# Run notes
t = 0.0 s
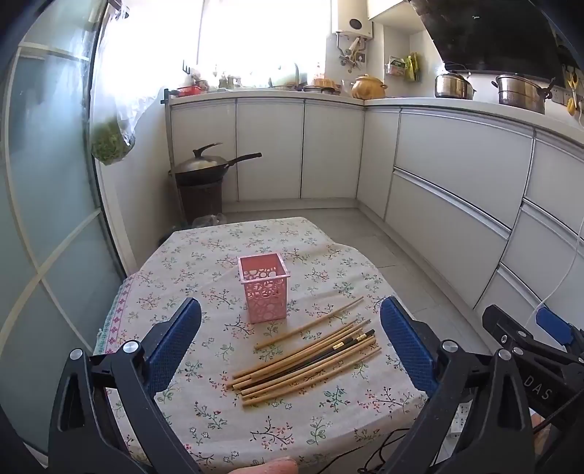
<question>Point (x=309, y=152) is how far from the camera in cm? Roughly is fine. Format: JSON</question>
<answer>{"result_cm": 133}</answer>
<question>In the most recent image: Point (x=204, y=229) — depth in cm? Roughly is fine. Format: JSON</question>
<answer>{"result_cm": 67}</answer>
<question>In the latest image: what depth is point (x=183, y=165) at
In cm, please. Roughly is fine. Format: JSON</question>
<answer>{"result_cm": 99}</answer>
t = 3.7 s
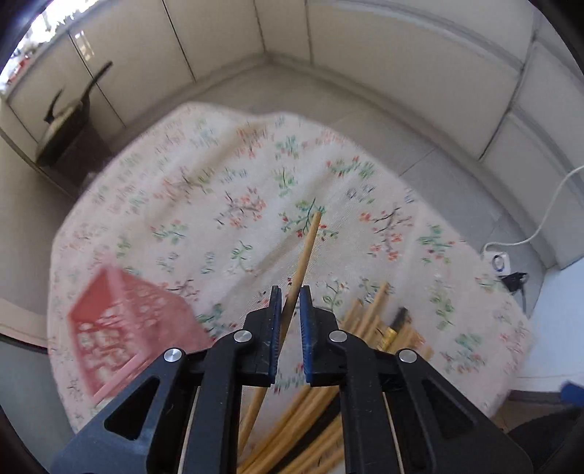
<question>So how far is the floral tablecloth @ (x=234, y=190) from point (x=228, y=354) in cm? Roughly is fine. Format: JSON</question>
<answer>{"result_cm": 22}</answer>
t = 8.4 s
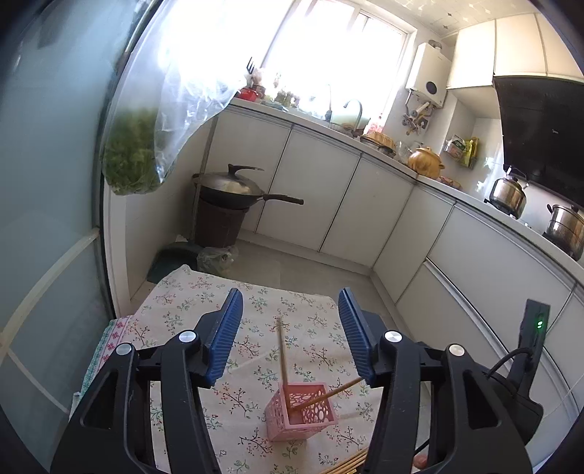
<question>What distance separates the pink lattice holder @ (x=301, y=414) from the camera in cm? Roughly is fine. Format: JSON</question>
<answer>{"result_cm": 30}</answer>
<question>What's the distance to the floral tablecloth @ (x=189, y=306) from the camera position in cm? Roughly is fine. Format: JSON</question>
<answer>{"result_cm": 45}</answer>
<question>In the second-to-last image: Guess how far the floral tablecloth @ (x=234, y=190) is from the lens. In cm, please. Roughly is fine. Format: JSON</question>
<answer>{"result_cm": 25}</answer>
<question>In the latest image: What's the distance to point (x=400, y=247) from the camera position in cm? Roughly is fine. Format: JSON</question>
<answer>{"result_cm": 123}</answer>
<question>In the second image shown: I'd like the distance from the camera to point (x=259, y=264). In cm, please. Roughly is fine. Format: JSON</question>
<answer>{"result_cm": 21}</answer>
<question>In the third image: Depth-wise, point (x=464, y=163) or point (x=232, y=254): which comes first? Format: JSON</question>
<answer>{"result": "point (x=232, y=254)"}</answer>
